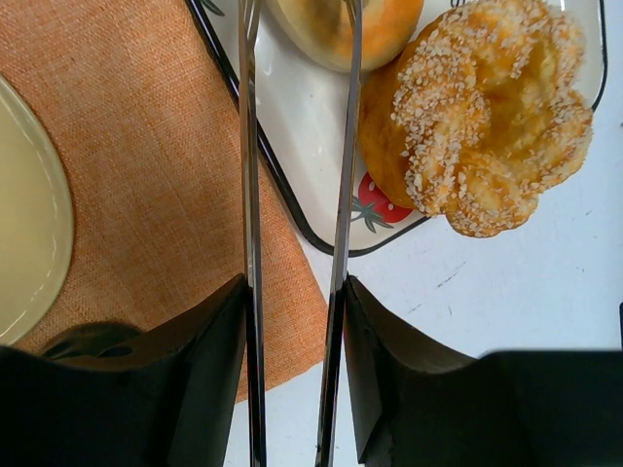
the spot at pixel column 152, row 80 depth from viewpoint (m): 0.20
the spot at pixel column 541, row 225 distance from viewpoint (m): 0.35
nearest to cam (the spot at pixel column 449, row 442|the spot at pixel column 493, row 80): spot at pixel column 449, row 442
camera range to the spot at pixel column 433, row 86 (m): 0.18
the spot at pixel column 299, row 77 camera distance (m): 0.23
the spot at pixel column 223, row 14 distance to camera (m): 0.21
